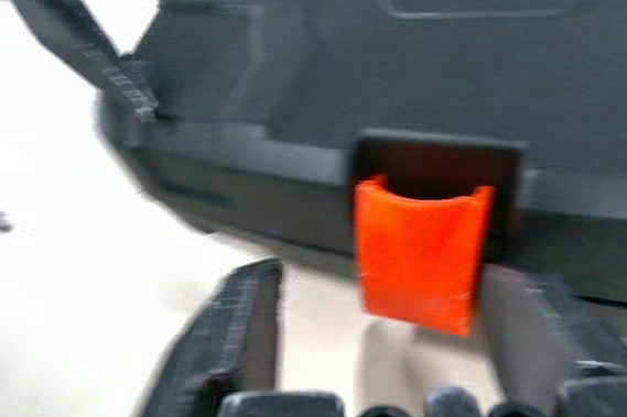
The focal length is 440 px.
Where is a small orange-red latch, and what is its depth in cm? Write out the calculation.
Location: (420, 247)
Opposite edges: (356, 241), (480, 261)
Apparent size = √((480 − 356)² + (261 − 241)²) = 126 px
Actual size ≈ 2.8 cm
Distance = focal length × actual size ÷ apparent size = 440 × 2.8 ÷ 126 = 9.8 cm
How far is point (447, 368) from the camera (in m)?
0.129
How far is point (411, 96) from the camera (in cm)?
10.0
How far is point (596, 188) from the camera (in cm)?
8.4
